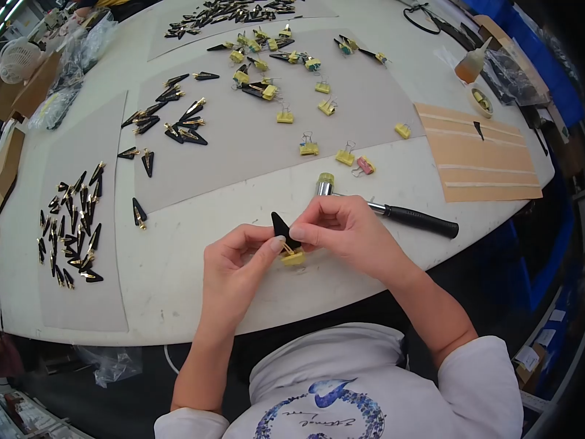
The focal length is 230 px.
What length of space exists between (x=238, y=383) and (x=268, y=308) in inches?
11.88

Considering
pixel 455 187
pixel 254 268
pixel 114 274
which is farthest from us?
pixel 455 187

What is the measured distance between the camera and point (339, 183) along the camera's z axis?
1.048 feet

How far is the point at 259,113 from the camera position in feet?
1.14

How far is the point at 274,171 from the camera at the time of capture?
0.32 m

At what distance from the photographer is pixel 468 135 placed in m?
0.35

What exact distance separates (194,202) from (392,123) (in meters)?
0.36

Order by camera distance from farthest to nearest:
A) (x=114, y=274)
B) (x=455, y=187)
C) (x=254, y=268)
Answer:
(x=455, y=187)
(x=114, y=274)
(x=254, y=268)

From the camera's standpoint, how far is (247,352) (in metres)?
0.41

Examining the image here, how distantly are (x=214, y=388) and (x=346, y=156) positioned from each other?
1.293 feet

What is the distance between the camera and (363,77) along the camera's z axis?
375mm

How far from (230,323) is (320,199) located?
16.2 centimetres

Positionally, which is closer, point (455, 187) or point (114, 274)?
point (114, 274)

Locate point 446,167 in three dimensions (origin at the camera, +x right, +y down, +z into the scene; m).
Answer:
(0.278, -0.092, 0.328)

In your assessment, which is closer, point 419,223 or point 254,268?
point 254,268

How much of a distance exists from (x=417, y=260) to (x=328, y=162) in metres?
0.20

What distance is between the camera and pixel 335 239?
0.22 m

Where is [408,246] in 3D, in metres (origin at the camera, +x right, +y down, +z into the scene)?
(0.171, 0.039, 0.297)

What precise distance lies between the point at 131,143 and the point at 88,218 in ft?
0.58

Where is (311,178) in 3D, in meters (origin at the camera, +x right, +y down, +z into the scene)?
(0.028, -0.060, 0.322)

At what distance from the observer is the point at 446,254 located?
0.30 m

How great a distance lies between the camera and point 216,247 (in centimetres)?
22.1
